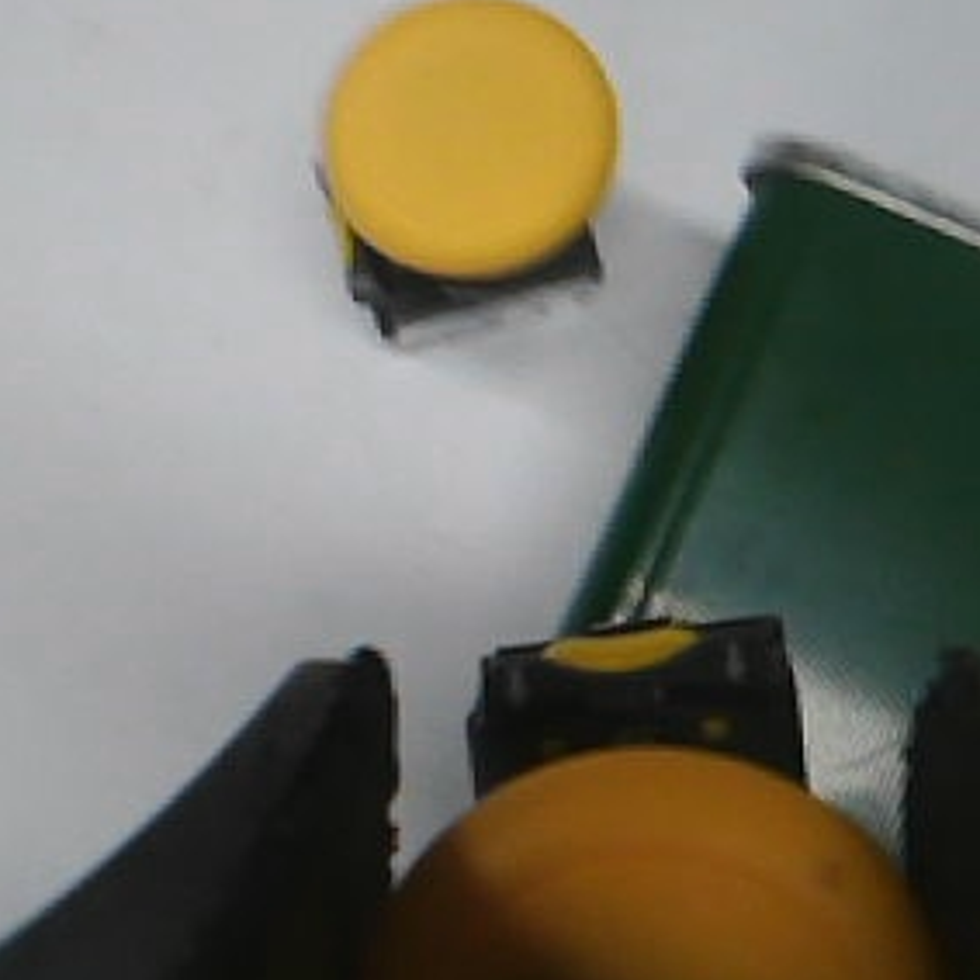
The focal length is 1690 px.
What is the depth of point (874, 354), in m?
0.224
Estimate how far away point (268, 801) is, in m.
0.099
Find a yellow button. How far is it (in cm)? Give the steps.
Position in the image: (472, 112)
Edge pixels: (327, 138), (618, 138)
Apparent span = 618 - 327 = 291 px
Real span ~ 3.7 cm
Distance = focal length * real span / apparent span = 1690 * 3.7 / 291 = 21.5 cm
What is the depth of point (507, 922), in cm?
10.6
